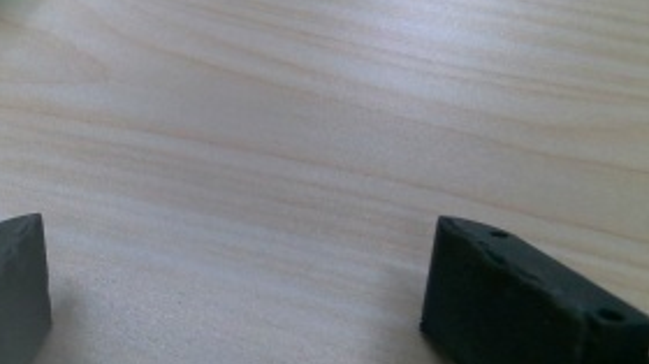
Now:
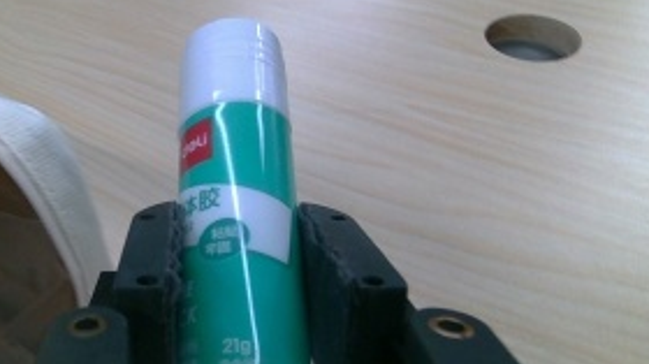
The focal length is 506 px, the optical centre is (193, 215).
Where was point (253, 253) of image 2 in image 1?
out of view
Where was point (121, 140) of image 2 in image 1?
out of view
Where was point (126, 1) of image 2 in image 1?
out of view
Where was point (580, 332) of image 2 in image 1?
out of view
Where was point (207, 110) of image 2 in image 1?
out of view
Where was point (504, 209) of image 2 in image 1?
out of view
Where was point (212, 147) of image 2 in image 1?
out of view
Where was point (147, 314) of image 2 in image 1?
on the gripper
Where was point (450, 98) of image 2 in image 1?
out of view
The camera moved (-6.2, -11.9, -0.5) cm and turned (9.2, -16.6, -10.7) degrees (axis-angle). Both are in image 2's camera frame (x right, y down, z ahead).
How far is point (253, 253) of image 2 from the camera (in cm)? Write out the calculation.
Same point in image 1: out of view, so can't triangulate
Depth ≈ 9.2 cm
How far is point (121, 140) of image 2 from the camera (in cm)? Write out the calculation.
Same point in image 1: out of view, so can't triangulate
Depth ≈ 28.7 cm
